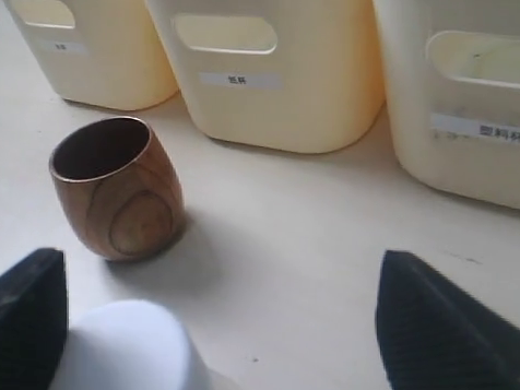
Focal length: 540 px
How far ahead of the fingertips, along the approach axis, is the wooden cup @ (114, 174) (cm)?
18.0
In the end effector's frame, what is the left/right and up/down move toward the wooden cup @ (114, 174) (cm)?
6.2 to the left, then 5.1 down
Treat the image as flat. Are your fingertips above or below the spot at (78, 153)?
below
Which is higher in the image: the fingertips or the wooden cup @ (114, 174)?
the wooden cup @ (114, 174)
